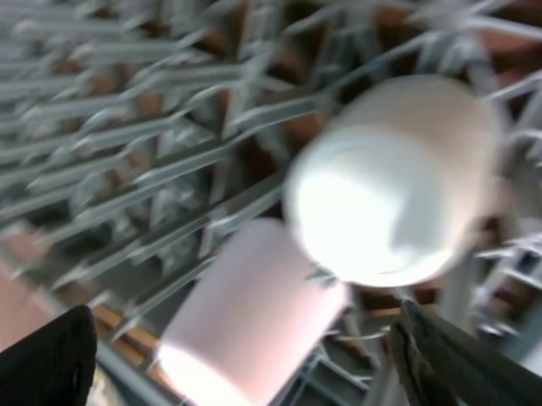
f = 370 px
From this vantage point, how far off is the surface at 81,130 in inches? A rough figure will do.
12 inches
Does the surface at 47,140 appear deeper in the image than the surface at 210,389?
yes
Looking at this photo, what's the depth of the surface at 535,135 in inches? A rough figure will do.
7 inches
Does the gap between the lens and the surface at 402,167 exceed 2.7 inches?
yes
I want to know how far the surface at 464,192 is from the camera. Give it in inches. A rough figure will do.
6 inches
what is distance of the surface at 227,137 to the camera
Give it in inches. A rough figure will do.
10 inches
